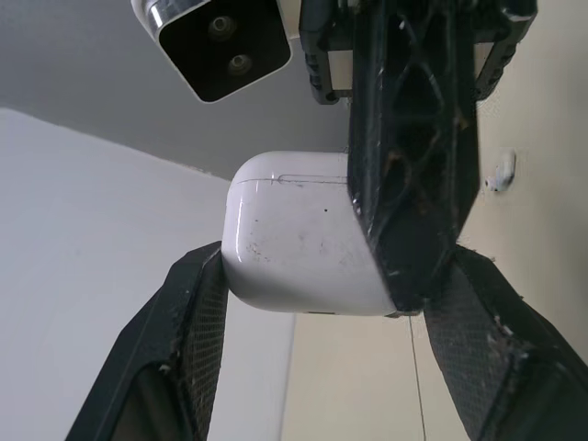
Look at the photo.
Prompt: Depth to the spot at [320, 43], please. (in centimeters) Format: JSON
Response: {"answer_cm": 9.5}

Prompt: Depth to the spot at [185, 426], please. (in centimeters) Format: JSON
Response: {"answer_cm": 6.5}

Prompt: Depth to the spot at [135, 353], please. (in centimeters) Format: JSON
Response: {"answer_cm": 6.0}

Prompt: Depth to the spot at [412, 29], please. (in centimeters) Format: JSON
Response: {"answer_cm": 6.9}

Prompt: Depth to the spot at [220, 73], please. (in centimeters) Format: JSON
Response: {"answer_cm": 12.7}

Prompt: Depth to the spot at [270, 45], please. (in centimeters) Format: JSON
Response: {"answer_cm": 12.5}

